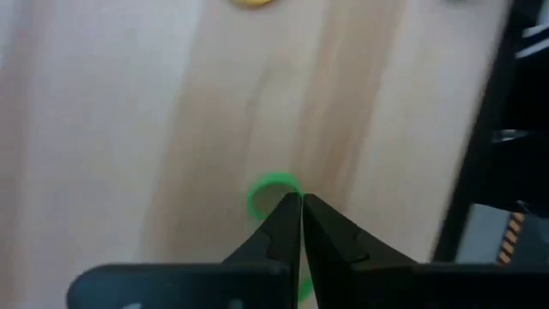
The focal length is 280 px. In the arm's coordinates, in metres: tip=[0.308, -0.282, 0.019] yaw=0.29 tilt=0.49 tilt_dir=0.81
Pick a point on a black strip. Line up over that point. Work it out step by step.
Black strip: at (500, 81)
Going straight down, the gripper lands at: (297, 203)
Error right in the image: about 0.114 m
Error up in the image: about 0.053 m
Image right, in the arm's axes = (cos(yaw), sin(yaw)) = (cos(0.29), sin(0.29)) = (0.958, 0.286)
Image up, in the arm's axes = (-sin(yaw), cos(yaw)) = (-0.286, 0.958)
Move = error right * image right + error up * image up = 0.114 * (0.958, 0.286) + 0.053 * (-0.286, 0.958) = (0.094, 0.083) m
Target = tip + move = (0.308, -0.282) + (0.094, 0.083) = (0.402, -0.199) m
Distance to move = sqrt(0.094^2 + 0.083^2) = 0.125 m
Lined up already (within 0.02 m)? 0.125 >= 0.02, so no
